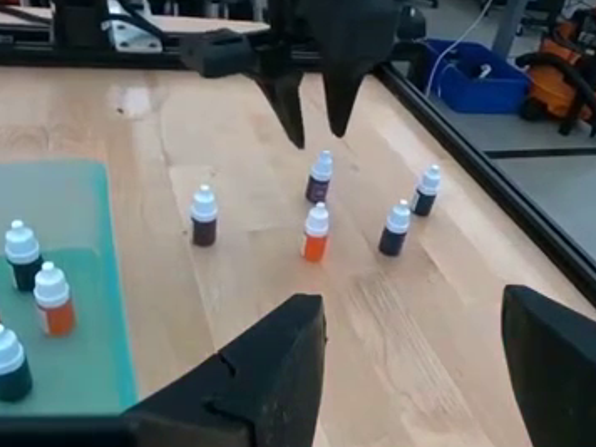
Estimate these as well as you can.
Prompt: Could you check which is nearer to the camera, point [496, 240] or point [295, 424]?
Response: point [295, 424]

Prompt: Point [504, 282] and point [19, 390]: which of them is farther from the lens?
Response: point [504, 282]

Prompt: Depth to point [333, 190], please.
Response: 50.2 cm

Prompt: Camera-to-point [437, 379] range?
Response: 34.3 cm

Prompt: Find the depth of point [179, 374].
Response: 32.9 cm

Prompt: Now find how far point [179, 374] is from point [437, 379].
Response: 16.0 cm

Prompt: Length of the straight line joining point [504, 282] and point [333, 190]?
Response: 17.4 cm

